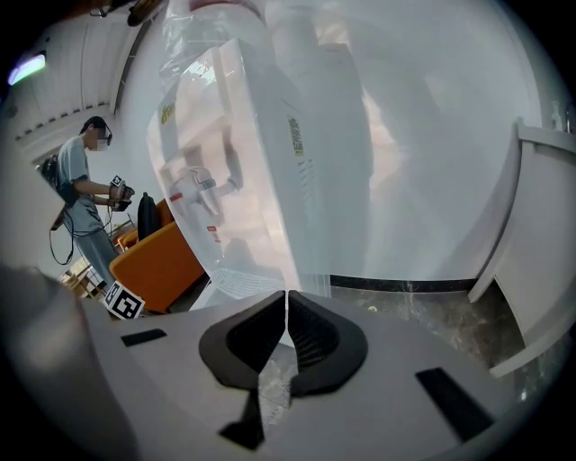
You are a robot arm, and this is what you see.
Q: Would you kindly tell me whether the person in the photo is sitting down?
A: No, the person is standing.
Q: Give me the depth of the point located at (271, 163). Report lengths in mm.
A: 134 millimeters
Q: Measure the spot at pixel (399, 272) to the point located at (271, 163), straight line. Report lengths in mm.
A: 681 millimeters
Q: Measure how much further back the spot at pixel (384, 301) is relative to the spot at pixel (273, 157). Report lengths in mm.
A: 398 millimeters
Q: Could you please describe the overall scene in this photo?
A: This is a wide-angle view from a gripper, with its dark fingers at the bottom and a white surface around them. A white, plastic-wrapped object stands in front of a glossy white wall. On the left, a person wearing a cap stands near an orange piece of furniture, holding a device with a black-and-white marker on it.
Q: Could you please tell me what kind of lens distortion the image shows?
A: Wide-angle fisheye distortion, with dark corners
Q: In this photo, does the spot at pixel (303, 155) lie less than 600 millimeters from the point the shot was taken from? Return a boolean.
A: true
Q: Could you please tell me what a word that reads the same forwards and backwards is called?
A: A palindrome
